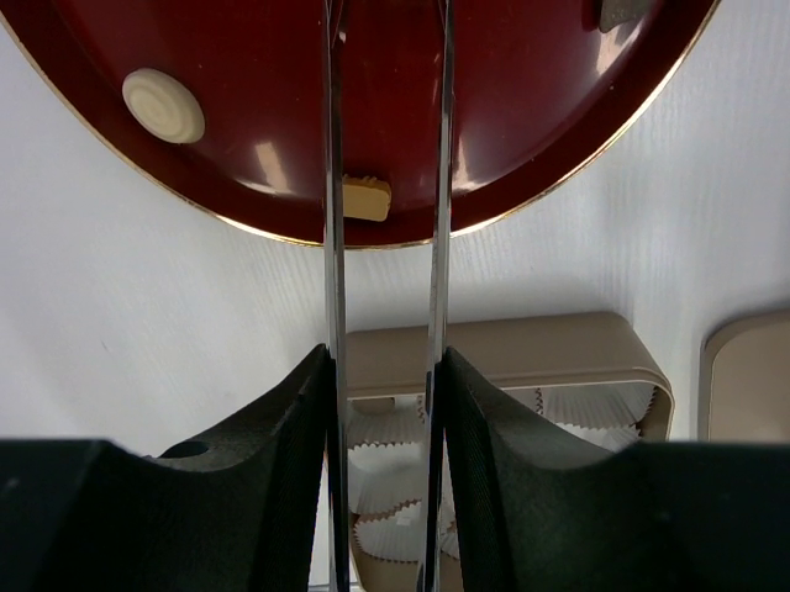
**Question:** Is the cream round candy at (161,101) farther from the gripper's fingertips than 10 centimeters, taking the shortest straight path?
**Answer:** yes

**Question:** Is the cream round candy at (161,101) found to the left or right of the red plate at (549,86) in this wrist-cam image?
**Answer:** left

